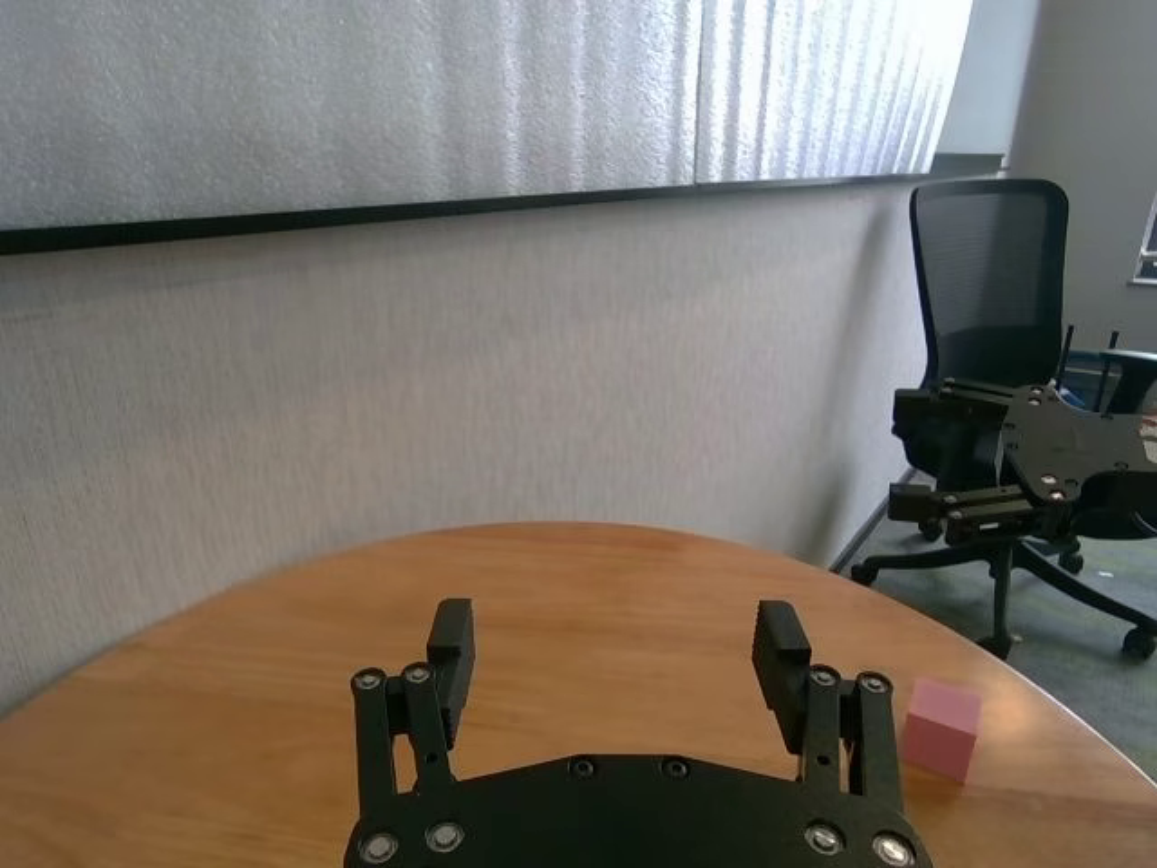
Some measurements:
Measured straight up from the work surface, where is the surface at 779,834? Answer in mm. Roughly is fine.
It's 192 millimetres up.
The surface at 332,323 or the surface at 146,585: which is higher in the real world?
It's the surface at 332,323.
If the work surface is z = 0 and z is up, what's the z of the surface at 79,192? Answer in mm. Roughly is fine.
Its height is 265 millimetres.
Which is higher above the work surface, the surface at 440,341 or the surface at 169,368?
It's the surface at 169,368.
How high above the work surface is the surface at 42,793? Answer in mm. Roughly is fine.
It's 0 millimetres up.
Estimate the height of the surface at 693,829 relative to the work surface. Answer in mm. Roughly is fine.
Its height is 192 millimetres.
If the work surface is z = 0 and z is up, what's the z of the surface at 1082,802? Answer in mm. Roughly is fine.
Its height is 0 millimetres.
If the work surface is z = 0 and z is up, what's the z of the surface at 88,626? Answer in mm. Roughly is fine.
It's 19 millimetres up.
